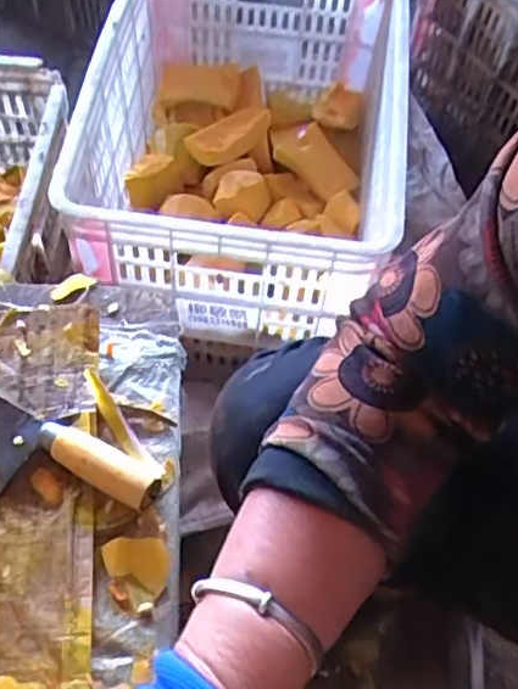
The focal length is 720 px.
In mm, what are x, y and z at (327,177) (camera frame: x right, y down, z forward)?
(94, -233, 1024)

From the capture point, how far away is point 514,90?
102.1cm

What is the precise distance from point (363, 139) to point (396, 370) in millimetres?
776

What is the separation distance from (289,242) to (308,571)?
45.1 centimetres

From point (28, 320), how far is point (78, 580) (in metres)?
0.227

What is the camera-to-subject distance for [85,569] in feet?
1.613

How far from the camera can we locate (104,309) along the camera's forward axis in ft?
2.093

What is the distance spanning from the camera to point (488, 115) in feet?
3.522

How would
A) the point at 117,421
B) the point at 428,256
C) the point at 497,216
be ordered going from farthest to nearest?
the point at 117,421
the point at 428,256
the point at 497,216

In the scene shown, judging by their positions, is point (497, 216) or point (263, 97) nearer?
point (497, 216)

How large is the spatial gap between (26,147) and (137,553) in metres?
0.641

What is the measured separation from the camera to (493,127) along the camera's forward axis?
3.525ft

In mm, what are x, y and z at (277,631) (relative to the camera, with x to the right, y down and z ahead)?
(8, 120, 294)

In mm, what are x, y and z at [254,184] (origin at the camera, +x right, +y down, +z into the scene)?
(-7, -215, 983)

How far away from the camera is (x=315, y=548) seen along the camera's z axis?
311 millimetres

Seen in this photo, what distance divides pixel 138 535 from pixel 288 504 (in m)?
0.233

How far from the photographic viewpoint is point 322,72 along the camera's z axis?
1.105 meters

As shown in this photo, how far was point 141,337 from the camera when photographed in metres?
0.614

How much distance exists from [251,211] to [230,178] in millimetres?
60

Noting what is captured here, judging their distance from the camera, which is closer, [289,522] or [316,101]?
[289,522]

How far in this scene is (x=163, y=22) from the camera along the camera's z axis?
1.033 metres

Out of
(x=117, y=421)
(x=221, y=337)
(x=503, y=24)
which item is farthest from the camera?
(x=503, y=24)

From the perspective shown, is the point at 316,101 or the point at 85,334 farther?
the point at 316,101
